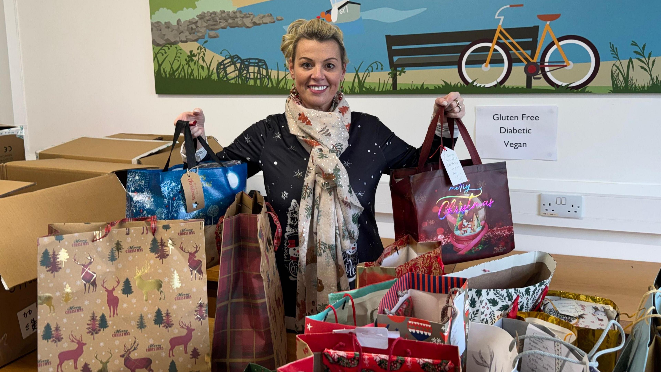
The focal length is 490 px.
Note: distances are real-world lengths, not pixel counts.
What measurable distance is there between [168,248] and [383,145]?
0.66 metres

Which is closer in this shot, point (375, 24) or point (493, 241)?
point (493, 241)

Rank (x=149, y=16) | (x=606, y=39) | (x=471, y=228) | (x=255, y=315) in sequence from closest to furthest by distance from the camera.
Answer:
(x=255, y=315)
(x=471, y=228)
(x=606, y=39)
(x=149, y=16)

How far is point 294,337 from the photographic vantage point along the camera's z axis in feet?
4.23

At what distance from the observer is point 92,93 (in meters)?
2.73

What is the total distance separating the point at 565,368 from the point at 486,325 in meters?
0.13

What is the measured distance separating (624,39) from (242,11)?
5.16ft

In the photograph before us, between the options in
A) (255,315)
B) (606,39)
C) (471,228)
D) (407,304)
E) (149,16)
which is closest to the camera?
(407,304)

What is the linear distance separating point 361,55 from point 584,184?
3.39ft

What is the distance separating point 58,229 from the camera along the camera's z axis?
39.6 inches

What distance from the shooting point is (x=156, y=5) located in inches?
95.4

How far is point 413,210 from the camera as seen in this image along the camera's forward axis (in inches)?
49.0

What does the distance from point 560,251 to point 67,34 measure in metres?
2.74

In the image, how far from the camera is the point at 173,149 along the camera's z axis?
180 cm

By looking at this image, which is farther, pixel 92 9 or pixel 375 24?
pixel 92 9

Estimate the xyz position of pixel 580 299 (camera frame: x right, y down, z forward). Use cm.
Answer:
(52, 24, 102)

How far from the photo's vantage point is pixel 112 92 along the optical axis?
2.67m

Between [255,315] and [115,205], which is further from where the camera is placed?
[115,205]

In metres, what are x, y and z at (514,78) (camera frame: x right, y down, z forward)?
(0.72, -0.42, 1.89)

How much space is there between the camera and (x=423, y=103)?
2055 mm

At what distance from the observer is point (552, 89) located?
1.85 m

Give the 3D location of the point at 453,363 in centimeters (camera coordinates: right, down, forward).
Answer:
(18, 26, 72)

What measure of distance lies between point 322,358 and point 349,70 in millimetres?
1567
